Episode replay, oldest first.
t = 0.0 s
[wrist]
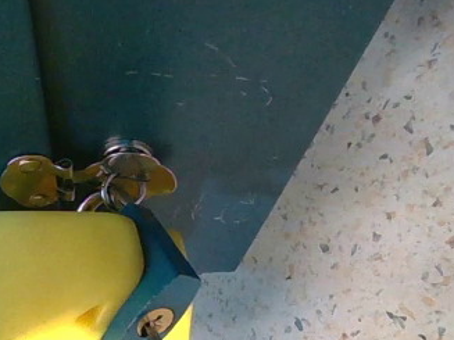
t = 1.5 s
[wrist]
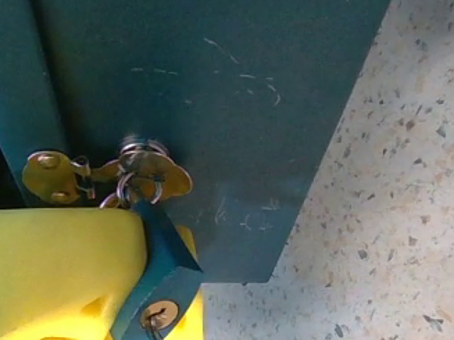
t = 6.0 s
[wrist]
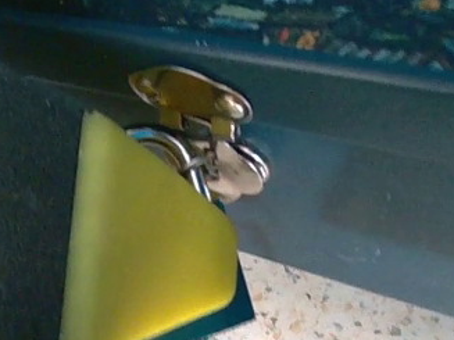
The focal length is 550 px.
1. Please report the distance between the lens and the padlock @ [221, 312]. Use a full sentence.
The estimated depth of the padlock @ [221, 312] from the camera is 0.096 m.
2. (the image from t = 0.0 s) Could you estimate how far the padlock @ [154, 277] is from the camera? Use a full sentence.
The range from the camera to the padlock @ [154, 277] is 0.103 m.
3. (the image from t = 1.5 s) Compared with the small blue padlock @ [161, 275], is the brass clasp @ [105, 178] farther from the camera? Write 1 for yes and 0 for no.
1
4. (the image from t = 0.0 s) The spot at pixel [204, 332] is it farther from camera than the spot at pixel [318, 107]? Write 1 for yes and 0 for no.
1
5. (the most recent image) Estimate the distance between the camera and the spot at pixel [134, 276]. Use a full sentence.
From where the picture was taken, the spot at pixel [134, 276] is about 0.076 m away.
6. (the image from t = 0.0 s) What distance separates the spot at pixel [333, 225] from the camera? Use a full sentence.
In camera coordinates, the spot at pixel [333, 225] has a depth of 0.164 m.
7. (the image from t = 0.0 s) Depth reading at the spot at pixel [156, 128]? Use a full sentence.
The spot at pixel [156, 128] lies at roughly 0.110 m from the camera.
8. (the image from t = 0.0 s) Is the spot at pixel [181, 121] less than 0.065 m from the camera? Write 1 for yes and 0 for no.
0
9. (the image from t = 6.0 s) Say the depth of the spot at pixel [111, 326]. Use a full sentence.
The spot at pixel [111, 326] has a depth from the camera of 0.071 m.
